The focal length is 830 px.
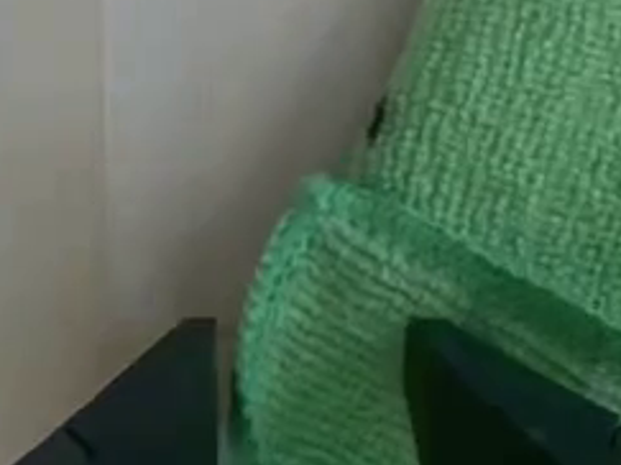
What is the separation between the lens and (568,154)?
4.48 inches

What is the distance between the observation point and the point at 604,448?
74 millimetres

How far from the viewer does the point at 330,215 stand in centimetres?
11.0

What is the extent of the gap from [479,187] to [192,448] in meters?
0.054

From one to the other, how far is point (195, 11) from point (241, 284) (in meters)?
0.042

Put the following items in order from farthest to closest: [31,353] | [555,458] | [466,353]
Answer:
[31,353] → [466,353] → [555,458]

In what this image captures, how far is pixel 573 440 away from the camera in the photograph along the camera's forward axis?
0.075 metres

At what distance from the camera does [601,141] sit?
11.4 cm

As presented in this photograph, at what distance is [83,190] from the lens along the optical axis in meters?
0.123

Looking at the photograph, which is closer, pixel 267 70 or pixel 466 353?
pixel 466 353

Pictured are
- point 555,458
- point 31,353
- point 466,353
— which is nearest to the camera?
point 555,458

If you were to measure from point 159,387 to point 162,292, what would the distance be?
0.148ft

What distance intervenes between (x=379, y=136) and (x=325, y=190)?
0.013 meters

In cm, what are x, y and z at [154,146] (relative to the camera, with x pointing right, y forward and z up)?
(-2.4, 12.5, 1.3)

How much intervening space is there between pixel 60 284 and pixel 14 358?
0.013 m

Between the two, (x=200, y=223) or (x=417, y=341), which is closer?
(x=417, y=341)

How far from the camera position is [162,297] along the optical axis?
0.125 meters

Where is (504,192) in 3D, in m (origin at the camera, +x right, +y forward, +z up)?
(0.026, 0.113, 0.005)

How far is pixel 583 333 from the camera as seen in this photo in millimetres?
109

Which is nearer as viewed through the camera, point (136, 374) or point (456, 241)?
point (136, 374)

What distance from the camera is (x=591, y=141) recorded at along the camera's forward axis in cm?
11.4

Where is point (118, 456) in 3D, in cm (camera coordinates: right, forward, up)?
(-1.6, 6.7, -1.8)

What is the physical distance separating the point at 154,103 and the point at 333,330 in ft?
0.146
